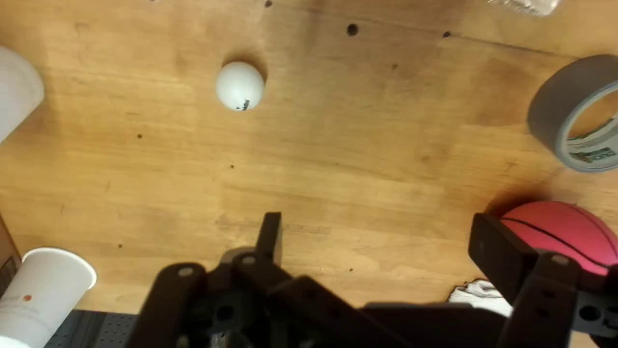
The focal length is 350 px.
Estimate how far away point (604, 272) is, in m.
0.306
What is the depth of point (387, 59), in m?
0.305
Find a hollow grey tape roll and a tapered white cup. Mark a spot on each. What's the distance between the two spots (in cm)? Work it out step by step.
Hollow grey tape roll: at (554, 106), depth ≈ 30.1 cm
Tapered white cup: at (17, 91), depth ≈ 28.2 cm
Gap across the image ≈ 44.1 cm
Depth gap = 30.1 - 28.2 = 1.9 cm
Total distance = √(gap across the image² + depth gap²) = √(44.1² + 1.9²) = 44.1 cm
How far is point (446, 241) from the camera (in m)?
0.434
